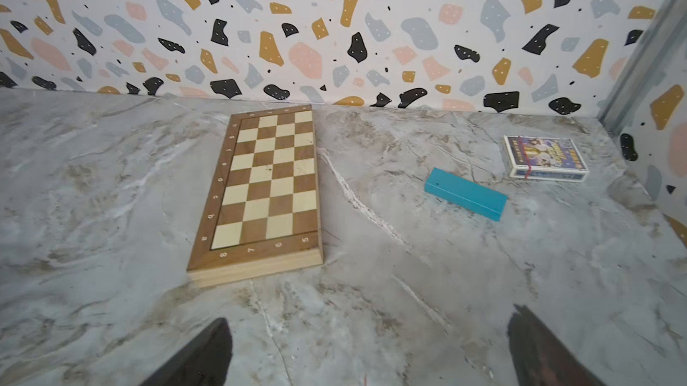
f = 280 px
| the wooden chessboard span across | 123 millimeters |
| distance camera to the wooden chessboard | 276 millimeters |
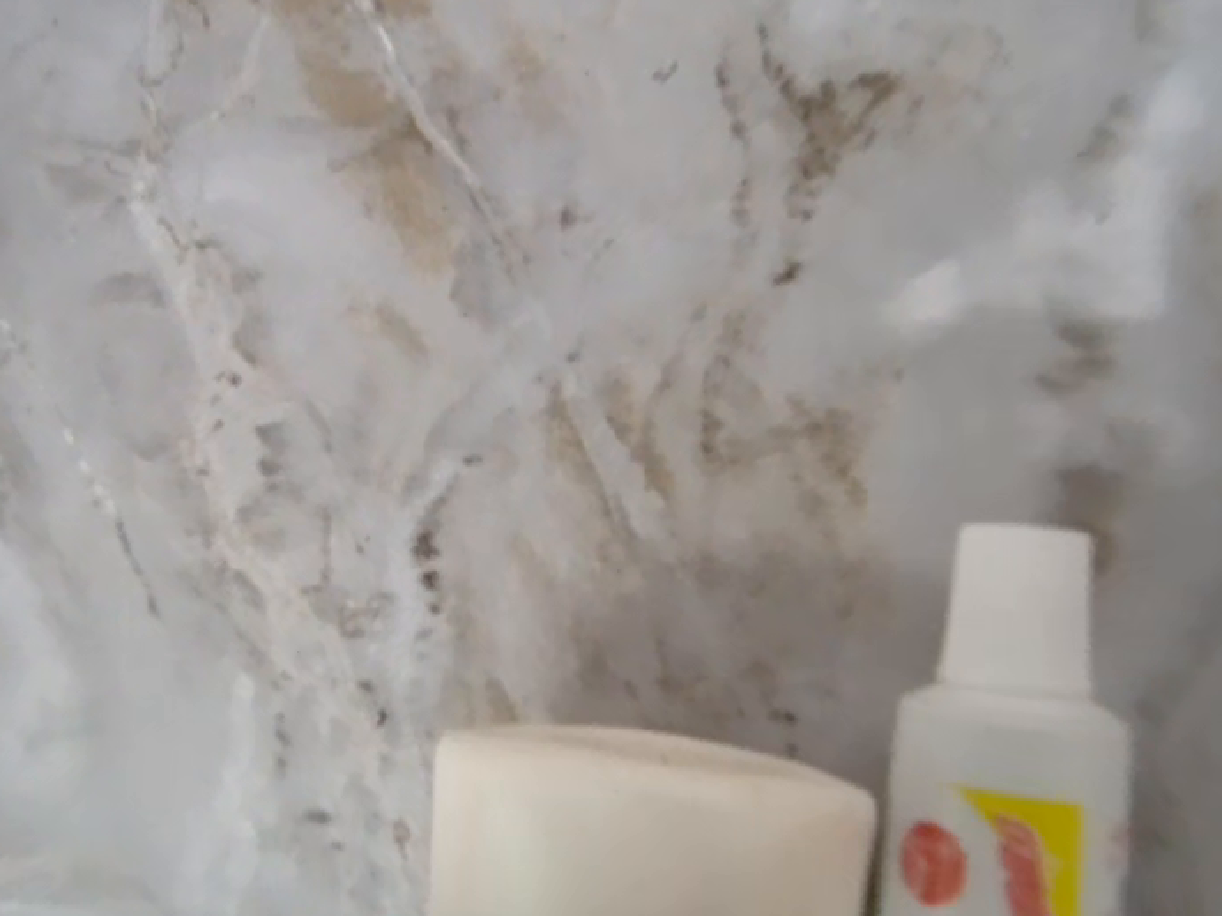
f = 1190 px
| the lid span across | 12 millimeters |
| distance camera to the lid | 106 millimeters |
